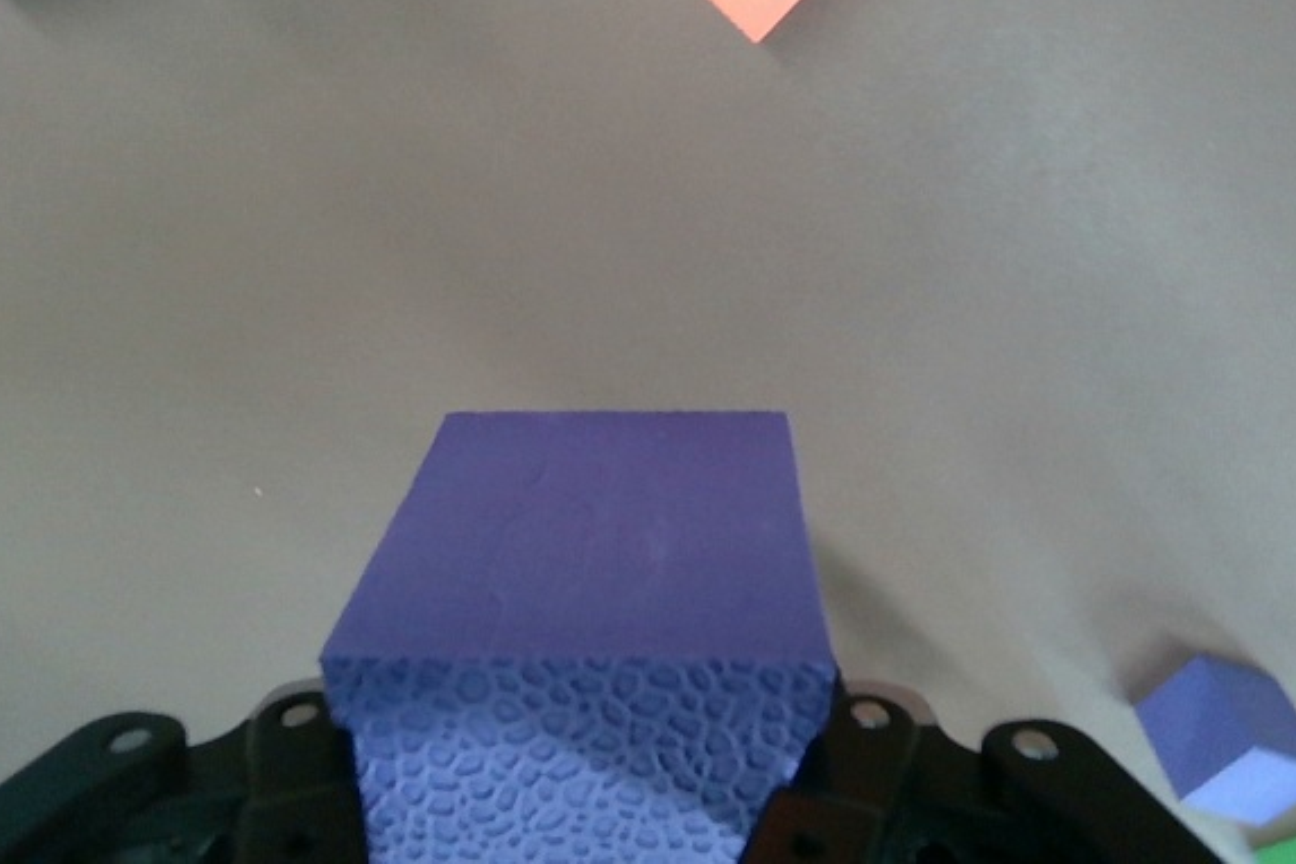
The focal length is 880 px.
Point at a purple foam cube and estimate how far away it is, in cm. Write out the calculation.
Location: (580, 661)
Endpoints: (331, 637), (826, 637)
Apparent span = 826 − 331 = 495 px
Actual span ≈ 5.8 cm
Depth = focal length × actual span ÷ apparent span = 880 × 5.8 ÷ 495 = 10.3 cm
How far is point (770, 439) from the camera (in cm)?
14.1
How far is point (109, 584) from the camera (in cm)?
48.9
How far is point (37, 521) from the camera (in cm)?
46.3
